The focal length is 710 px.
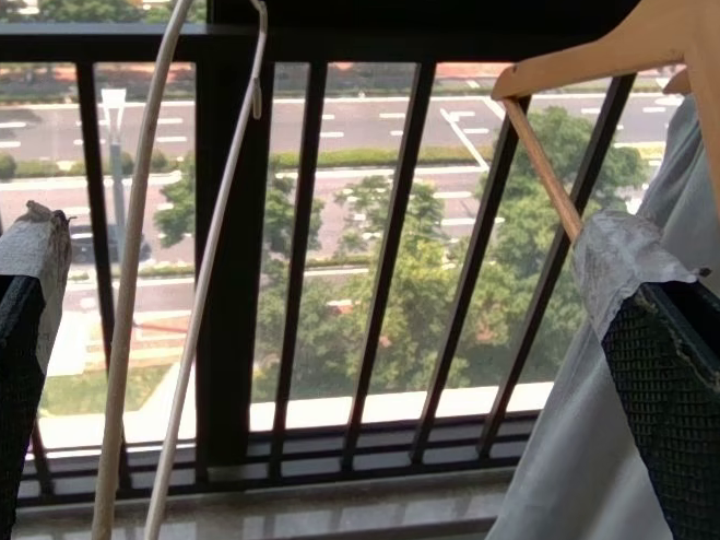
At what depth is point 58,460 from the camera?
1.16 meters

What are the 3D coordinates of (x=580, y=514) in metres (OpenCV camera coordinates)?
(0.192, 0.215, 0.655)

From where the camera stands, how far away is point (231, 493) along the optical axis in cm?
125.3

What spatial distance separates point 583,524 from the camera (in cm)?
65.6

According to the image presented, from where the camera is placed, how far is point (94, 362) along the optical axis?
103.1 centimetres

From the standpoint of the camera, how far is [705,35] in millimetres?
269

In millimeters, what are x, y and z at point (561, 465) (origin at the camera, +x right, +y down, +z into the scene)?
(173, 170, 648)

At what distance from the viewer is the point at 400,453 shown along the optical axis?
1323 mm

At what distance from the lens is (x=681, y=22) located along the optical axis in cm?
28.5

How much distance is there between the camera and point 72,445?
45.30 inches

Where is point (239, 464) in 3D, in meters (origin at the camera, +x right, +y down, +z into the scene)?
(-0.215, 0.344, 1.247)

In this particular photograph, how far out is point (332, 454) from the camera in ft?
4.26
